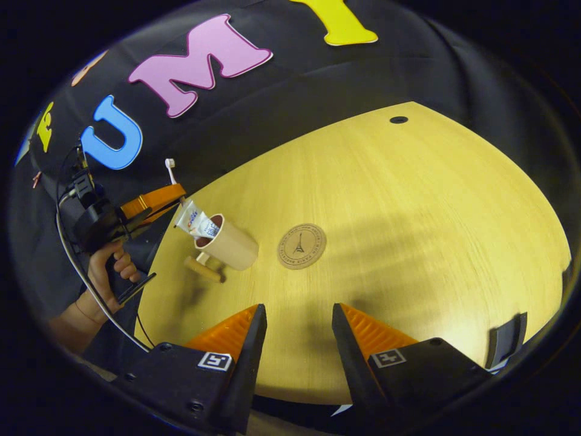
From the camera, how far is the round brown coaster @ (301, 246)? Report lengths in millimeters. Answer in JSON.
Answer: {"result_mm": 318}
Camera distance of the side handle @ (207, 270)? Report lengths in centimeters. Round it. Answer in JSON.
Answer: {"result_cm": 32}
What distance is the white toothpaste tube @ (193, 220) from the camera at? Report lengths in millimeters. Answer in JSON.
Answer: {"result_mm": 272}
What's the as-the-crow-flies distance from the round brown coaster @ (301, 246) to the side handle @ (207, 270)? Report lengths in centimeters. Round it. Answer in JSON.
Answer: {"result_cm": 18}
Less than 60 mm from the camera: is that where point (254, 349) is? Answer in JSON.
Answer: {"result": false}
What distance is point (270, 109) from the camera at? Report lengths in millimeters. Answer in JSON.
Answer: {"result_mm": 497}
